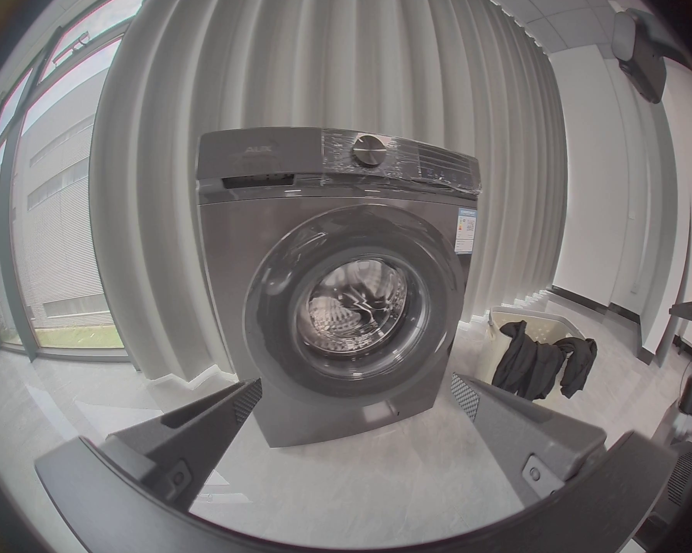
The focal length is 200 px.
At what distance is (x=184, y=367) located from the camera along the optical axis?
0.69 meters

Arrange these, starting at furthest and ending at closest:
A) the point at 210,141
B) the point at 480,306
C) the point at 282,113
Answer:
1. the point at 480,306
2. the point at 282,113
3. the point at 210,141

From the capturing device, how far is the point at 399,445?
0.52 metres

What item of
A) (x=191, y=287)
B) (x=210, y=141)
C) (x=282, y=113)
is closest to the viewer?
(x=210, y=141)

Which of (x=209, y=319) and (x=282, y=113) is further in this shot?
(x=209, y=319)

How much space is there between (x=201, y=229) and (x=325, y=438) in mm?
669

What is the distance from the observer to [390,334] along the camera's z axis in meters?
0.54

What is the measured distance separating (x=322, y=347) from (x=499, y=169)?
1.39 metres

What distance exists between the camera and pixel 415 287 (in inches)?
17.27

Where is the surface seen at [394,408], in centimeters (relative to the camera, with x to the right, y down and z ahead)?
(15.3, 42.4, 56.0)

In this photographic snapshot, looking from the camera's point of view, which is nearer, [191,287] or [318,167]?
[318,167]

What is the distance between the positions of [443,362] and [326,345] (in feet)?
1.20

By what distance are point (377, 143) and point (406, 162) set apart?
6.9 centimetres

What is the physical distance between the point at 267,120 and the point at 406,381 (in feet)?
3.15

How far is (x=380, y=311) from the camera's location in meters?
0.52

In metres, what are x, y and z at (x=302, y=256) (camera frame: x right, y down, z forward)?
(-0.070, -0.033, 0.324)

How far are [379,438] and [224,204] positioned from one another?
77.9 cm

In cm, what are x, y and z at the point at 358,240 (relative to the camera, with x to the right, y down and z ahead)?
(2.1, -6.3, 34.2)

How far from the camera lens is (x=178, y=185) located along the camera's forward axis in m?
0.55

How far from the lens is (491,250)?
1.12 meters

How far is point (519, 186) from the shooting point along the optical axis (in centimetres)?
102.4

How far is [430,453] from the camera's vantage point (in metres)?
0.48

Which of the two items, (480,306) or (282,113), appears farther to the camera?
(480,306)
